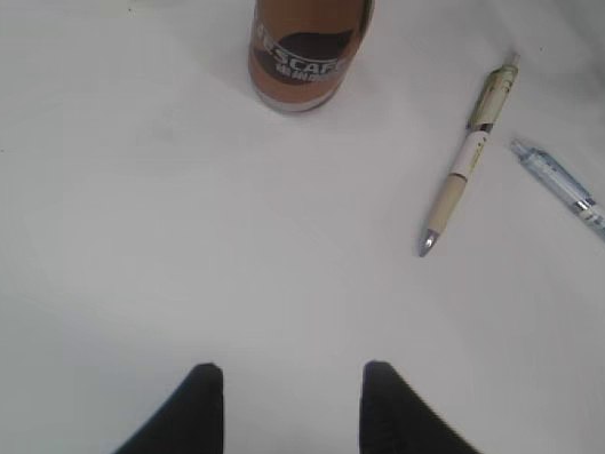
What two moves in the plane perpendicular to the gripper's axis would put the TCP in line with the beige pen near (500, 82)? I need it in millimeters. right: 132 and up: 46
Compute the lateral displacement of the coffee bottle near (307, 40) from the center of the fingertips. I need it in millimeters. right: 8
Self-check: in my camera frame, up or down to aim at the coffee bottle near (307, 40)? up
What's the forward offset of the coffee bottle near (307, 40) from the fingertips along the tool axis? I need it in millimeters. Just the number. 180
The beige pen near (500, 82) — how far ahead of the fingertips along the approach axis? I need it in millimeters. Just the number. 270
